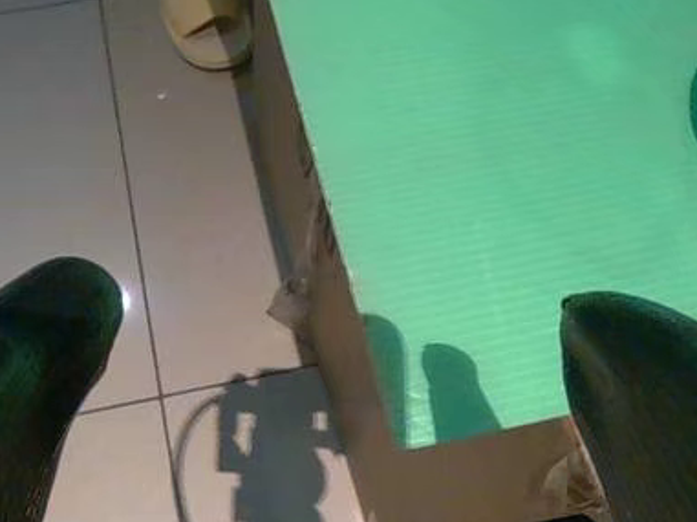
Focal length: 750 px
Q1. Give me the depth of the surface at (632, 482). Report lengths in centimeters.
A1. 8.7 centimeters or so.

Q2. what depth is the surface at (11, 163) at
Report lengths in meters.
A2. 0.824 meters from the camera.

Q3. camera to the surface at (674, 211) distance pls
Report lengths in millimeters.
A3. I'd say 227 millimeters.

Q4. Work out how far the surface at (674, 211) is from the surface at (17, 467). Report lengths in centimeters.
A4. Around 20.4 centimeters, point to point.

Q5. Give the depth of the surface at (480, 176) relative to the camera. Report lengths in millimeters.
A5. The surface at (480, 176) sits about 224 millimeters away.

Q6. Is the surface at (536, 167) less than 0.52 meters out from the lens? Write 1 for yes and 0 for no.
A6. 1

